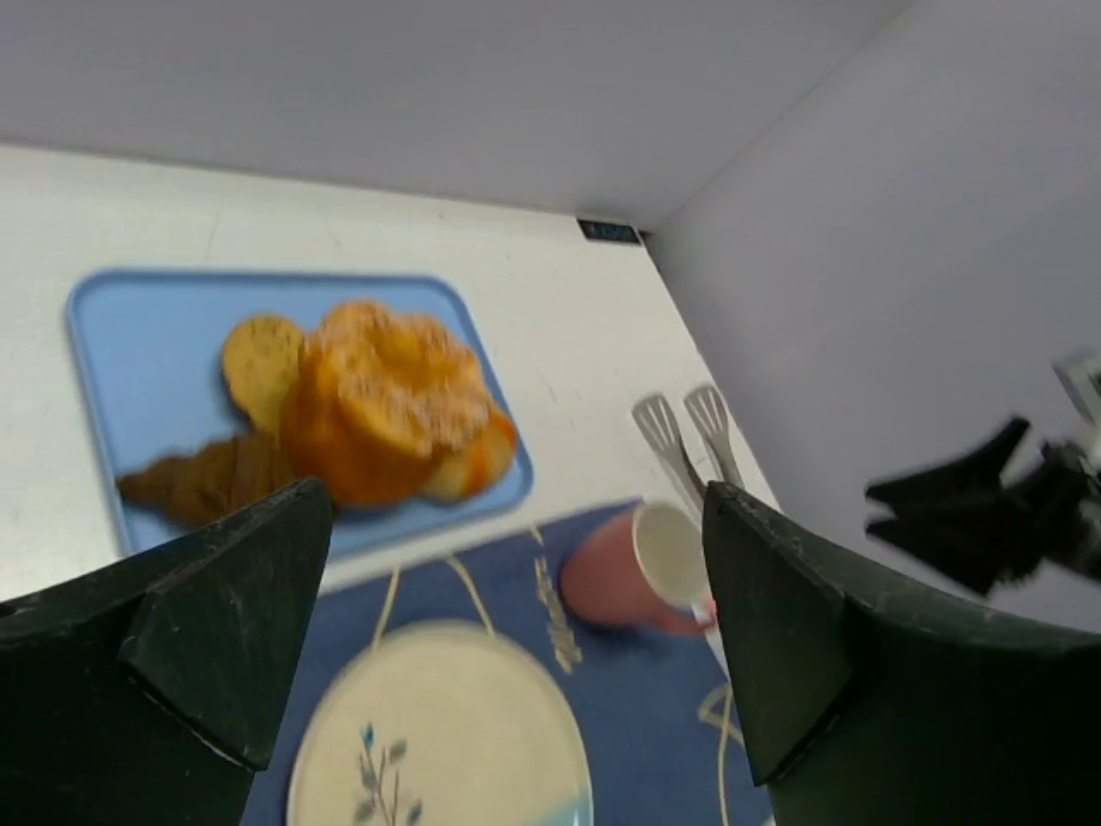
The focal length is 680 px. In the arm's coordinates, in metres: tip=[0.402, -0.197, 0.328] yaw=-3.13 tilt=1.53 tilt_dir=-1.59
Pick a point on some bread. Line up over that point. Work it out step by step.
Bread: at (262, 345)
Spot straight below the gripper: (186, 731)
Gap right in the image ≈ -0.027 m (measured in the arm's xy plane; from this camera angle, the point appears right of the landing spot)
Gap up in the image ≈ 0.237 m
Image right, in the arm's axes = (cos(yaw), sin(yaw)) = (cos(-3.13), sin(-3.13)) = (-1.000, -0.012)
Image up, in the arm's axes = (-sin(yaw), cos(yaw)) = (0.012, -1.000)
Move = gap right · image right + gap up · image up = -0.027 · (-1.000, -0.012) + 0.237 · (0.012, -1.000) = (0.030, -0.237) m
Target = tip + move = (0.402, -0.197) + (0.030, -0.237) = (0.432, -0.434) m
Distance to move = √(0.030² + (-0.237)²) = 0.239 m
Lined up to begin with (within 0.02 m)? 0.239 ≥ 0.02, so no
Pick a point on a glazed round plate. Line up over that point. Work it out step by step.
Glazed round plate: at (444, 727)
Spot straight below the gripper: (186, 731)
Gap right in the image ≈ 0.152 m
Gap up in the image ≈ 0.022 m
Image right, in the arm's axes = (cos(yaw), sin(yaw)) = (cos(-3.13), sin(-3.13)) = (-1.000, -0.012)
Image up, in the arm's axes = (-sin(yaw), cos(yaw)) = (0.012, -1.000)
Move = gap right · image right + gap up · image up = 0.152 · (-1.000, -0.012) + 0.022 · (0.012, -1.000) = (-0.152, -0.024) m
Target = tip + move = (0.402, -0.197) + (-0.152, -0.024) = (0.250, -0.221) m
Distance to move = √((-0.152)² + (-0.024)²) = 0.154 m
Lined up to begin with (within 0.02 m)? 0.154 ≥ 0.02, so no
